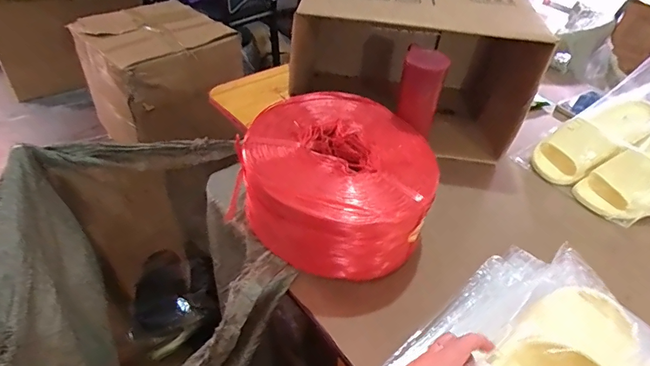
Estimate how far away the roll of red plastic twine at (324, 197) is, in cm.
63.9
